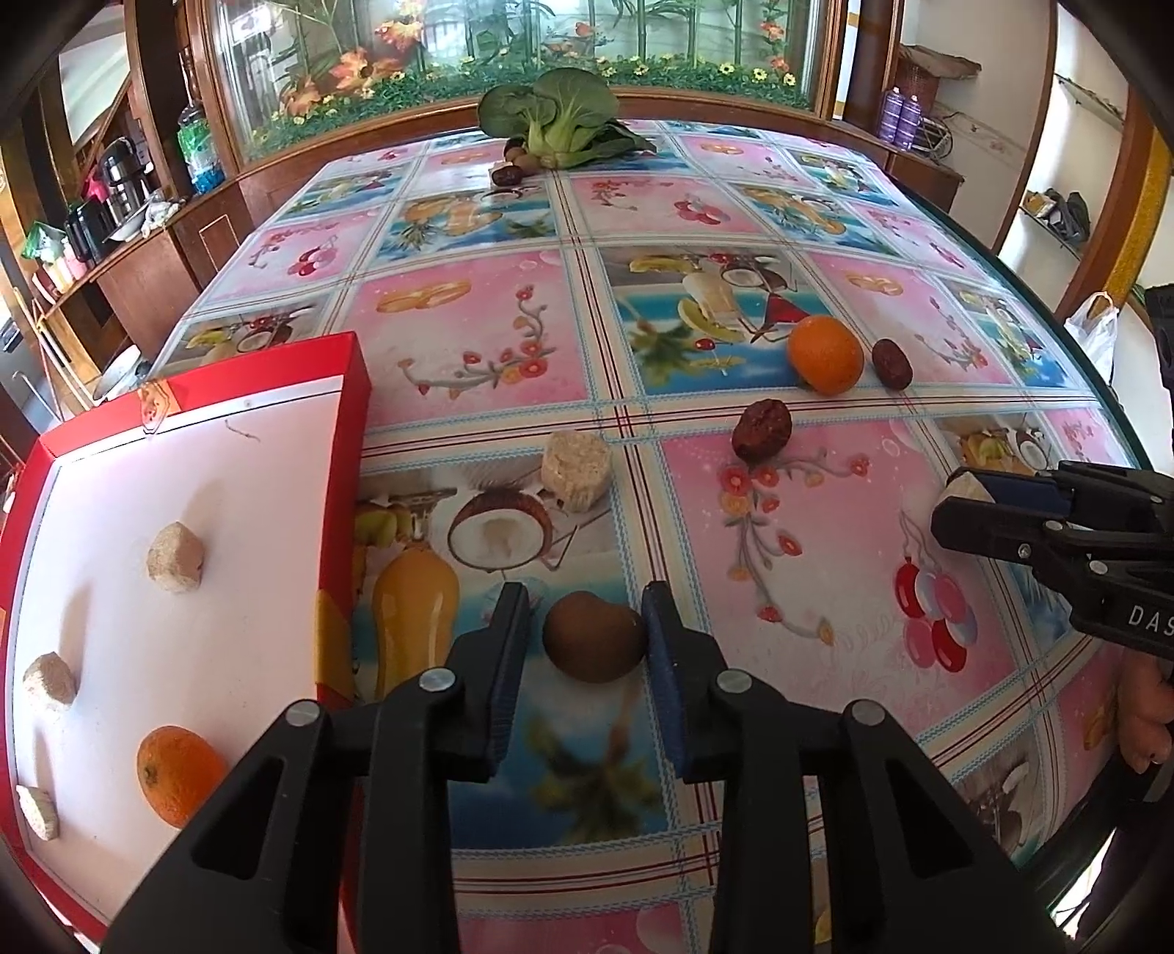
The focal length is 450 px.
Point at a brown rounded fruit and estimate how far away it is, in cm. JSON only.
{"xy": [595, 644], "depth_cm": 10.3}
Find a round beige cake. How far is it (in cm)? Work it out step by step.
Location: (577, 470)
Edge pixels: (576, 431), (576, 514)
Size in pixels = 514 - 431 = 83 px
Physical size: about 2.7 cm
Distance from the camera = focal length * physical size / size in pixels = 450 * 2.7 / 83 = 14.6 cm
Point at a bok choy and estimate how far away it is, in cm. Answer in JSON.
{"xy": [558, 118], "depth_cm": 30.4}
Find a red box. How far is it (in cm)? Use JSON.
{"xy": [351, 412], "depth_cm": 14.8}
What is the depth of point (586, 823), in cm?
9.3
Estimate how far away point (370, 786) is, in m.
0.050
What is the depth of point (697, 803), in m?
0.095
